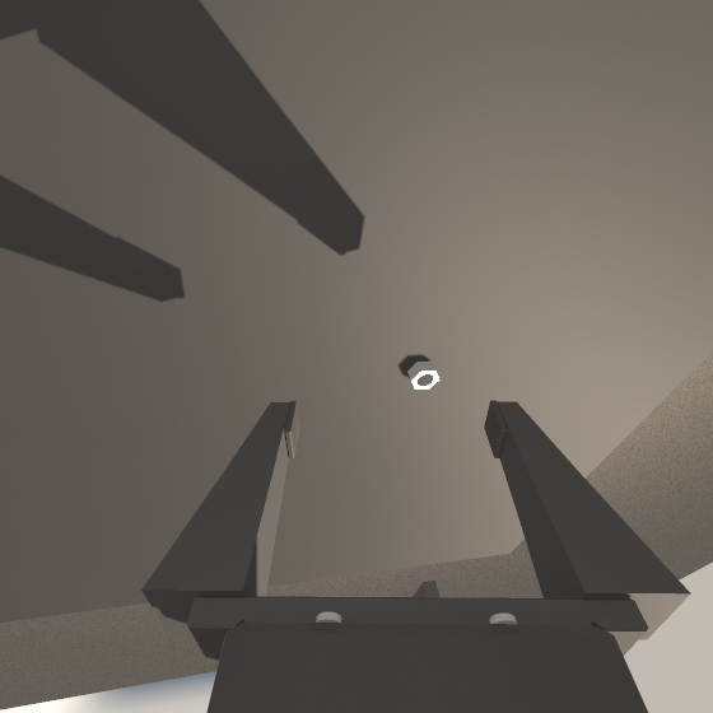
Which is nearest the camera out of pixel (677, 99) and pixel (615, 419)? Reply in plain English.
Answer: Looking at pixel (677, 99) and pixel (615, 419), the camera sits closer to pixel (677, 99).
Okay, the nut located at (425, 380) versus pixel (684, 77): which one's closer to the camera? Reply in plain English.
Answer: Looking at the nut located at (425, 380) and pixel (684, 77), the camera sits closer to pixel (684, 77).
Estimate the camera's range to pixel (684, 424). Reply in plain English.
Answer: In camera coordinates, pixel (684, 424) has a depth of 195.4 cm.
Quick one: pixel (186, 296) or pixel (539, 374), which is farther out from the camera? Reply in plain English.
Answer: Of pixel (539, 374) and pixel (186, 296), the more remote from the camera is pixel (539, 374).
What's the depth to pixel (148, 320)? Reply in plain English.
Answer: The depth at pixel (148, 320) is 15.4 cm.
